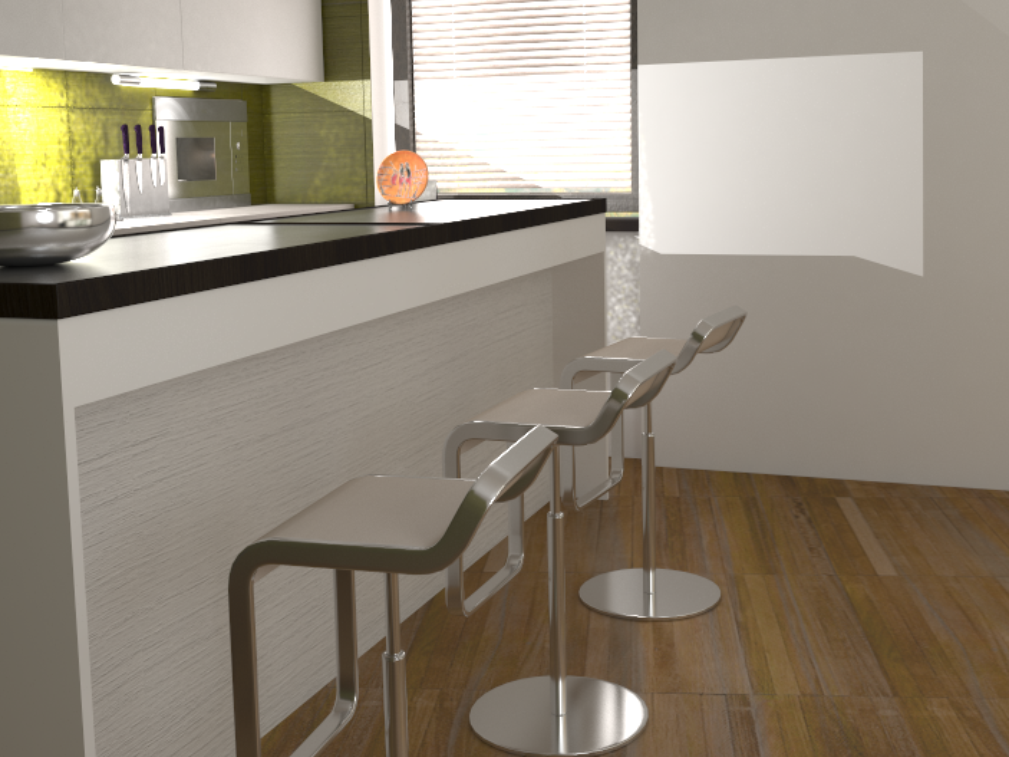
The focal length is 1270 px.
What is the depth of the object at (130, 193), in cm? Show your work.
Opposite edges: (102, 189), (167, 189)
Physical size ≈ 24.6 cm
Size in pixels = 167 - 102 = 65 px
Depth = focal length × physical size / size in pixels = 1270 × 24.6 / 65 = 480.6 cm
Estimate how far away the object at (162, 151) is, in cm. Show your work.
Opposite edges: (160, 125), (164, 185)
Physical size ≈ 23.2 cm
Size in pixels = √((164 - 160)² + (185 - 125)²) = 60 px
Depth = focal length × physical size / size in pixels = 1270 × 23.2 / 60 = 491.1 cm
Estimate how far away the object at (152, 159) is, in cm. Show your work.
Opposite edges: (151, 124), (154, 186)
Physical size ≈ 23.4 cm
Size in pixels = √((154 - 151)² + (186 - 124)²) = 62 px
Depth = focal length × physical size / size in pixels = 1270 × 23.4 / 62 = 479.3 cm
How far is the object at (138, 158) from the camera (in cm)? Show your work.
Opposite edges: (138, 123), (139, 193)
Physical size ≈ 25.8 cm
Size in pixels = √((139 - 138)² + (193 - 123)²) = 70 px
Depth = focal length × physical size / size in pixels = 1270 × 25.8 / 70 = 468.1 cm
